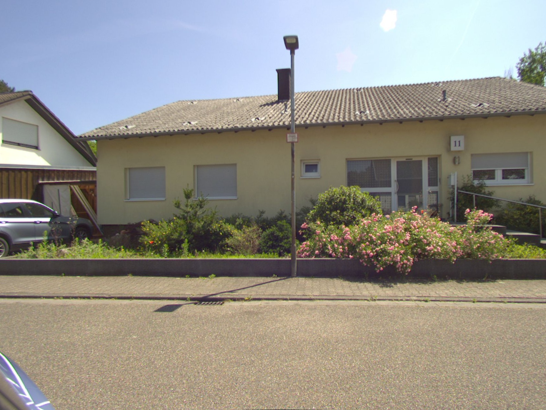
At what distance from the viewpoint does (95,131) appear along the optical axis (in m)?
13.2

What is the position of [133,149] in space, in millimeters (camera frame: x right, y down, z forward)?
(-5175, -2019, 12829)

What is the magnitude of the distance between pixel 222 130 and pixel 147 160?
11.3ft

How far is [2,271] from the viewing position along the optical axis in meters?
7.86

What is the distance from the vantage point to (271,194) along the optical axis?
11.6 meters

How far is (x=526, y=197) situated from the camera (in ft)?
32.2

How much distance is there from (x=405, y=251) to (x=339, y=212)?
201 cm

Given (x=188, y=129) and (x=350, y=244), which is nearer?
(x=350, y=244)

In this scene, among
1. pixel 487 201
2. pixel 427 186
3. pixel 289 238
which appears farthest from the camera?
pixel 427 186

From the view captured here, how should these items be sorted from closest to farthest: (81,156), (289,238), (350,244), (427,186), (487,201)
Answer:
(350,244)
(289,238)
(487,201)
(427,186)
(81,156)

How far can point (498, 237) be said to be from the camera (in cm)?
678

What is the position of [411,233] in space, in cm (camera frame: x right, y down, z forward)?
(275, 55, 666)

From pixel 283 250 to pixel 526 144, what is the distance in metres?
7.94

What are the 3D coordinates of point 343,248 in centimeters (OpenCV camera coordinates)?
(152, 90, 725)

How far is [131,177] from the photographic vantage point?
13.0 metres

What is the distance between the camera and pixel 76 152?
20.3m

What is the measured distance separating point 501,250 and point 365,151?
512cm

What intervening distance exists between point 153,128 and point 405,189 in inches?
355

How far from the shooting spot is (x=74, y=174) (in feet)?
52.8

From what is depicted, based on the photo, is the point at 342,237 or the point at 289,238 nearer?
the point at 342,237

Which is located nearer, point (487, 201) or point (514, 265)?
point (514, 265)

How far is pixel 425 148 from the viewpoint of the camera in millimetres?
10494

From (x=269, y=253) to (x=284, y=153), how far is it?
14.1 ft
